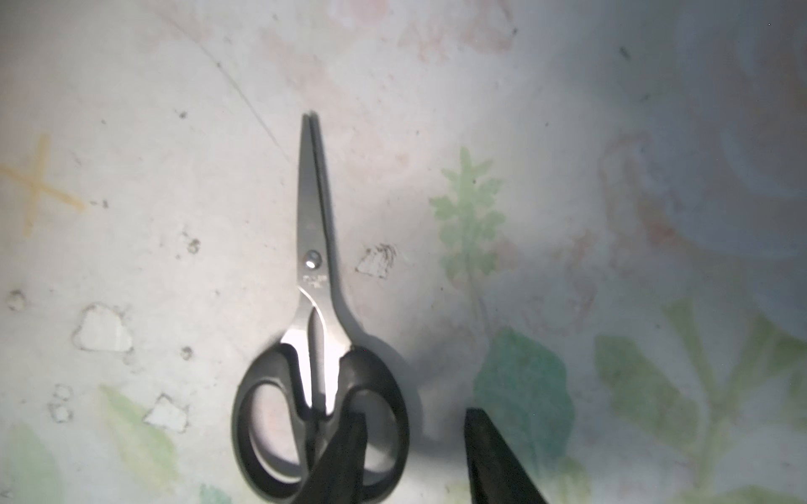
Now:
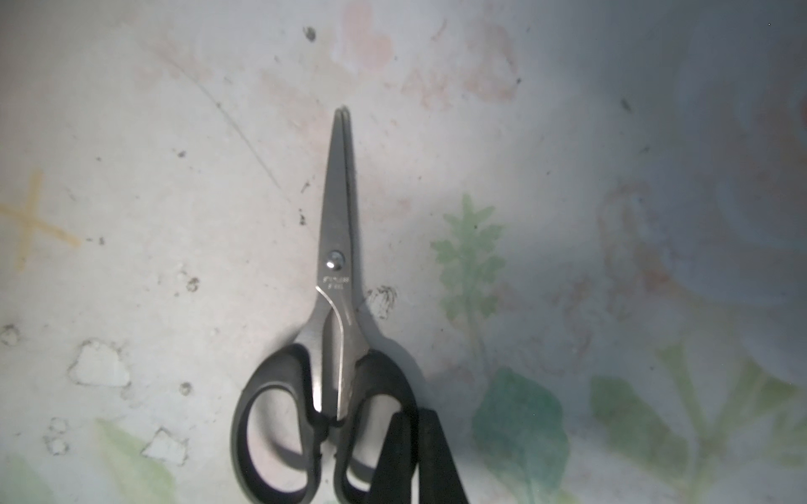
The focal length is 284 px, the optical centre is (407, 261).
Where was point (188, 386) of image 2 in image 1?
[189, 350]
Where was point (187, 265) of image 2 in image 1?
[188, 227]
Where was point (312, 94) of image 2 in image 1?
[309, 51]
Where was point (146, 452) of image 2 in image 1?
[148, 420]
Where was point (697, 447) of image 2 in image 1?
[708, 410]
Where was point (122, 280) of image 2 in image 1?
[124, 243]
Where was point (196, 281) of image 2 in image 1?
[196, 243]
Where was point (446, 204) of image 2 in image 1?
[444, 159]
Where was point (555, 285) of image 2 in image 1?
[556, 240]
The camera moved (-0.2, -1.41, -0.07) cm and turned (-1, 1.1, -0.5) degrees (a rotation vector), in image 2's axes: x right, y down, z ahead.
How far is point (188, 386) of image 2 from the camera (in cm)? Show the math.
In image 1: (189, 350)
Lens distortion: small, but non-square pixels can throw off triangulation
Depth by eye ≈ 9.9 cm
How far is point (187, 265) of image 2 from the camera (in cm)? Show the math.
In image 1: (188, 227)
Lens distortion: small
With the camera's turn undone = (188, 227) rotated by (1, -1.1, 0.5) degrees = (179, 219)
Parallax in y = 219 - 265 = -46 px
Pixels from centre = 219 - 261 = -42 px
Depth = (focal length × move down - pixels from centre × move ahead) / parallax = (284 × (-1.41) - (-42) × (-0.07)) / (-46) = (-400.44 - 2.94) / (-46) = -403.38 / (-46) = 8.8 cm
